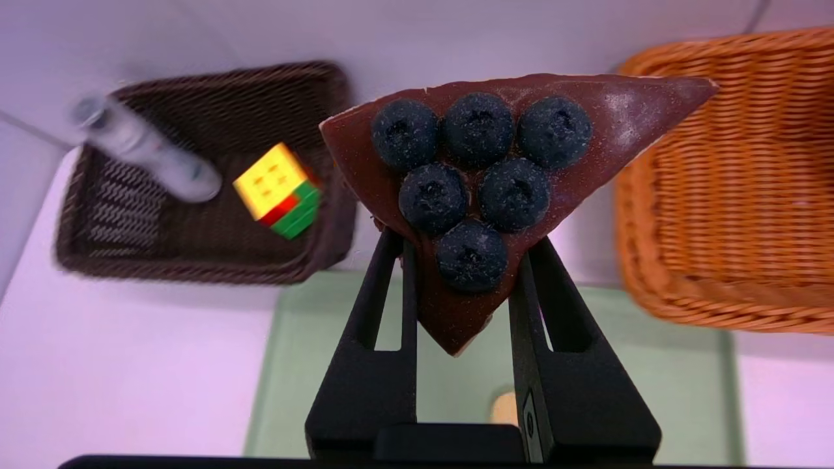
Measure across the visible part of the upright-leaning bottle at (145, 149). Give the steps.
Real size ~ 3.9 cm
Endpoints: (135, 165), (158, 132)
Size in the image = sqrt((158 - 135)**2 + (165 - 132)**2) = 40 px
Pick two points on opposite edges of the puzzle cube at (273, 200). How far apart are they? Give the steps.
Real size ~ 6.0 cm
Endpoints: (254, 217), (305, 174)
Size in the image = sqrt((305 - 254)**2 + (217 - 174)**2) = 67 px
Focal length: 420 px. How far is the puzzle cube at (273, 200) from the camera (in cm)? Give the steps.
Distance from the camera = focal length * real size / size in the image = 420 * 6.0 / 67 = 37.6 cm
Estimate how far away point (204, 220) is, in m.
0.478
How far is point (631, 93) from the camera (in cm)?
8.1
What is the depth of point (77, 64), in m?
0.424
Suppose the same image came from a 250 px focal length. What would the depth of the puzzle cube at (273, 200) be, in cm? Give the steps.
Distance from the camera = focal length * real size / size in the image = 250 * 6.0 / 67 = 22.4 cm
